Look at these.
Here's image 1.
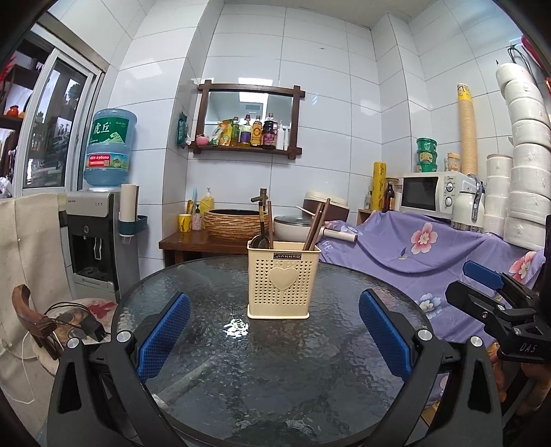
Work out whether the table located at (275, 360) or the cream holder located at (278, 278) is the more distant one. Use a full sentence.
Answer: Checking the table located at (275, 360) against the cream holder located at (278, 278), the farther from the camera turns out to be the cream holder.
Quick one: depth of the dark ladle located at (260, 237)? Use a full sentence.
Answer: The dark ladle located at (260, 237) lies at roughly 0.436 metres from the camera.
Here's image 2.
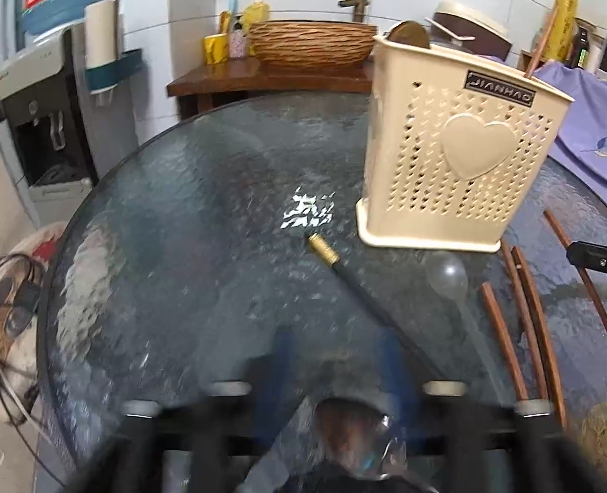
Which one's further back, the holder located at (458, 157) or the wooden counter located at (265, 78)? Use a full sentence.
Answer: Between the holder located at (458, 157) and the wooden counter located at (265, 78), the object deeper in the scene is the wooden counter.
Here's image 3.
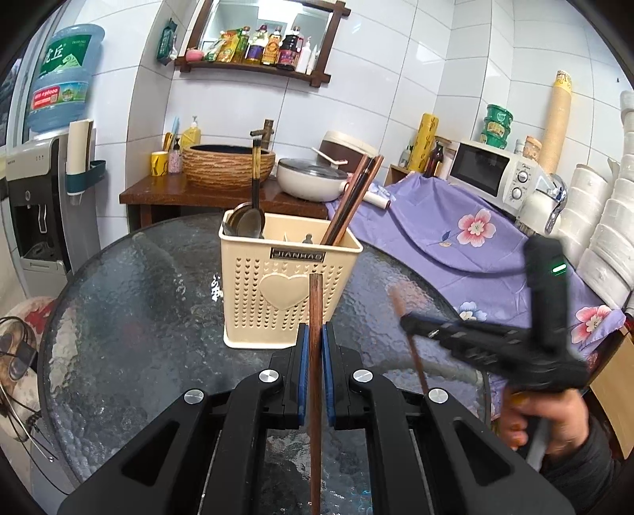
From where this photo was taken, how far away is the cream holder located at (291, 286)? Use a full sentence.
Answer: The camera sees the cream holder located at (291, 286) at a depth of 0.246 metres.
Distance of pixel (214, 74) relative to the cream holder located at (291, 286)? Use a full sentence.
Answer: The straight-line distance between the cream holder located at (291, 286) and pixel (214, 74) is 1.207 metres.
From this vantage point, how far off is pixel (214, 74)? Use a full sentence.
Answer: The distance between the lens and pixel (214, 74) is 0.823 metres.
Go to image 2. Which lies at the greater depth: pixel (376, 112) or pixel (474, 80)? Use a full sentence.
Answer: Comparing how far pixel (376, 112) and pixel (474, 80) are from the camera, the farther is pixel (376, 112).
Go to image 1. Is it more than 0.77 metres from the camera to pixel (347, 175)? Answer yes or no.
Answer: yes
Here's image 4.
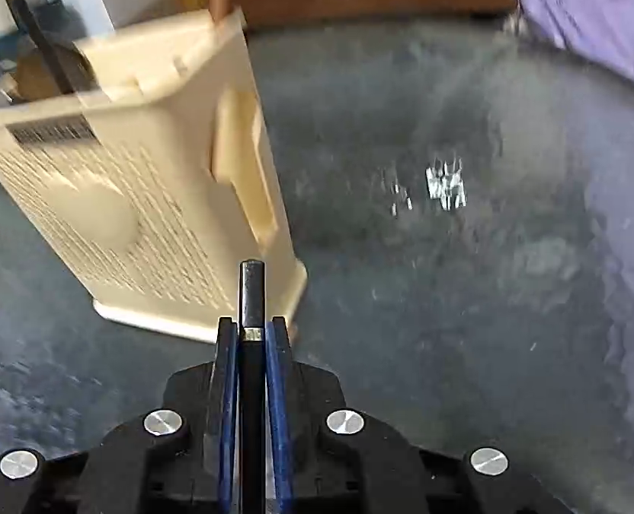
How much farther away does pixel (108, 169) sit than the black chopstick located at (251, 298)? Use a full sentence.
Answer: From the viewpoint, pixel (108, 169) is farther than the black chopstick located at (251, 298) by approximately 0.031 metres.
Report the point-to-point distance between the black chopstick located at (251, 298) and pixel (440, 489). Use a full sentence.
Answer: The black chopstick located at (251, 298) and pixel (440, 489) are 0.076 metres apart.
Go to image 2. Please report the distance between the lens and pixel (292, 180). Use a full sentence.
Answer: The distance from the camera to pixel (292, 180) comes out to 0.316 metres.
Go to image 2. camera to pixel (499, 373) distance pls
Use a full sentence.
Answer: Pixel (499, 373) lies at roughly 0.155 metres from the camera.
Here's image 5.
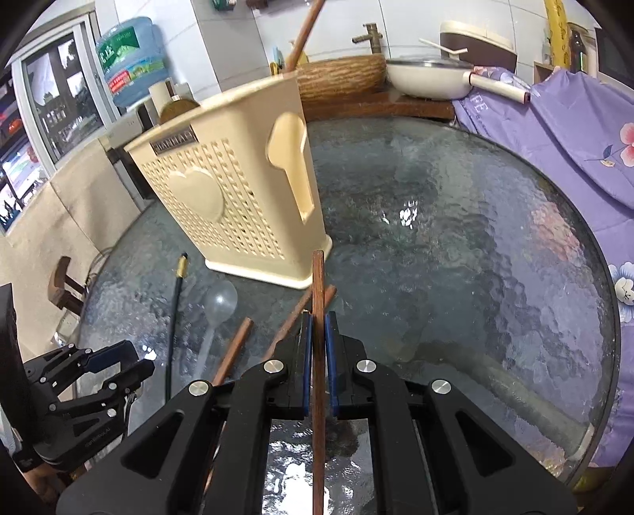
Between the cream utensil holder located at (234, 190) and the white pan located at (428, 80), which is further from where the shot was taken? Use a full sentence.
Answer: In terms of distance to the camera, between the white pan located at (428, 80) and the cream utensil holder located at (234, 190) the larger belongs to the white pan.
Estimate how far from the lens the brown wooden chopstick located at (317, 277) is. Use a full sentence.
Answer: The distance from the camera to the brown wooden chopstick located at (317, 277) comes out to 0.143 metres.
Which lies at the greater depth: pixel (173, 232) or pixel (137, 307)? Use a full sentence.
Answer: Seen from the camera, of pixel (173, 232) and pixel (137, 307) the further one is pixel (173, 232).
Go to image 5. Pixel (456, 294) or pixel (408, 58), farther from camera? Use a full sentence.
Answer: Of pixel (456, 294) and pixel (408, 58), the camera is farther from pixel (408, 58).
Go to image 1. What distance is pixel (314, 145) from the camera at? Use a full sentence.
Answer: The picture puts pixel (314, 145) at a depth of 1.425 metres.
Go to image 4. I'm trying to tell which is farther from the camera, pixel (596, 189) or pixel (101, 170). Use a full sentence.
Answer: Of pixel (596, 189) and pixel (101, 170), the one with the larger depth is pixel (596, 189).
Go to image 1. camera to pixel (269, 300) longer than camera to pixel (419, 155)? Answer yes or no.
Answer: no
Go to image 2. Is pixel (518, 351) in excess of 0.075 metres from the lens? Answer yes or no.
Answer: yes
